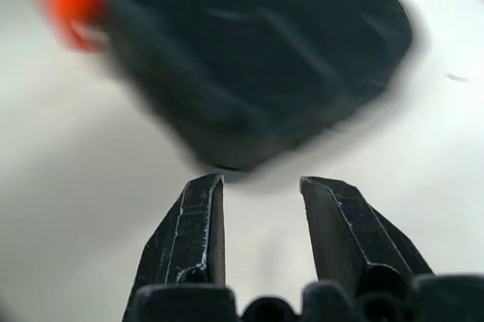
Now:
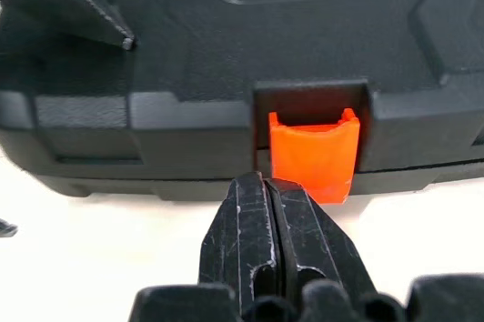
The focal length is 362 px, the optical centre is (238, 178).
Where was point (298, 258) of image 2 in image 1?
on the gripper
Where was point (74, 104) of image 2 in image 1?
out of view
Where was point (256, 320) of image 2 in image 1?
on the gripper
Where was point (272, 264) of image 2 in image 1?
on the gripper
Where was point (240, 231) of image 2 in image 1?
on the gripper
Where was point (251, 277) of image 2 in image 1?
on the gripper
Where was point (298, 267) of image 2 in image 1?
on the gripper
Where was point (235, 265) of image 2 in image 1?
on the gripper
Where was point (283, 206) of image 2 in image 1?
on the gripper
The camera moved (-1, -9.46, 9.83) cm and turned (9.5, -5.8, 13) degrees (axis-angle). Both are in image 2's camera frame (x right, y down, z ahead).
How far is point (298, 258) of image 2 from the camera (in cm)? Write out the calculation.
Match in image 1: it moves with the camera, so can't triangulate
Depth ≈ 6.6 cm
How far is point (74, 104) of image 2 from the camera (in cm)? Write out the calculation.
Match in image 1: out of view, so can't triangulate
Depth ≈ 12.3 cm
